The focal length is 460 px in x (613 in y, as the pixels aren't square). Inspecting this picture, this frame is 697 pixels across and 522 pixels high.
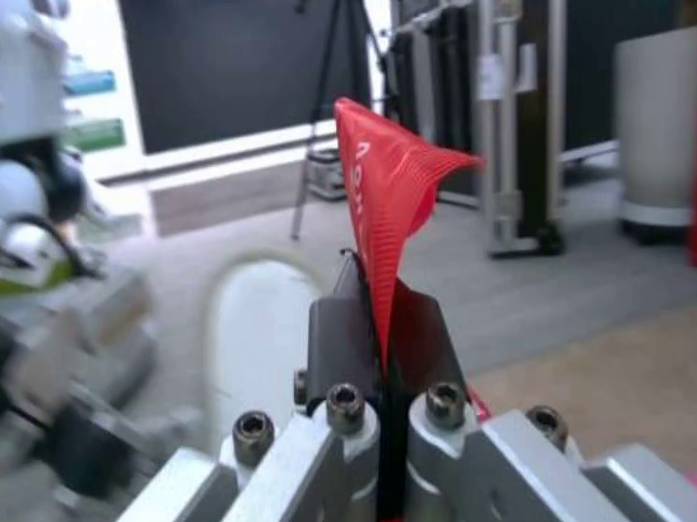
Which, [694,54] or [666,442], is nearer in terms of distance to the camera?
[666,442]

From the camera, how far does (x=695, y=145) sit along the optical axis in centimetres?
134.1

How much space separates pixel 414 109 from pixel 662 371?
187.0 centimetres

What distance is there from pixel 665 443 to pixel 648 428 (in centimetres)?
3.9

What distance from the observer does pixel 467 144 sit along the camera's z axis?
210.4cm

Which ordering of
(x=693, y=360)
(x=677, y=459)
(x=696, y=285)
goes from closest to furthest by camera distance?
(x=677, y=459), (x=693, y=360), (x=696, y=285)

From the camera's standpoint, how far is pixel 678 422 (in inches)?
30.04

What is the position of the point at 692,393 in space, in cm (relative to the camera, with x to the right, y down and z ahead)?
(60.0, 17.5, 82.0)

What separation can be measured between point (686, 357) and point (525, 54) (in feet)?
2.651

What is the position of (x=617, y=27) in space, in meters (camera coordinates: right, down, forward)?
(1.191, -0.777, 2.119)

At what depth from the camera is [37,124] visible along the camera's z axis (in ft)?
2.926

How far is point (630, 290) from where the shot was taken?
3.978ft

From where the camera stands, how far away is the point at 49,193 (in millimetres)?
932

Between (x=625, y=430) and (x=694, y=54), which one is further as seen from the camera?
(x=694, y=54)

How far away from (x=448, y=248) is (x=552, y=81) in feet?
1.766

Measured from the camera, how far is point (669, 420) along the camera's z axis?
2.512 feet

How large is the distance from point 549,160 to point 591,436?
2.827 feet

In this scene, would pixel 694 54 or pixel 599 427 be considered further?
pixel 694 54

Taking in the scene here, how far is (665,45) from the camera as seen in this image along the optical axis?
1339 millimetres

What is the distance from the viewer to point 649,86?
1.389 metres

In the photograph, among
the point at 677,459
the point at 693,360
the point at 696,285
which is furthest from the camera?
the point at 696,285

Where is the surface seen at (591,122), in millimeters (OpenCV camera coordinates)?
(1122, -482, 2198)

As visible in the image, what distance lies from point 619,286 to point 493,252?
0.391 m
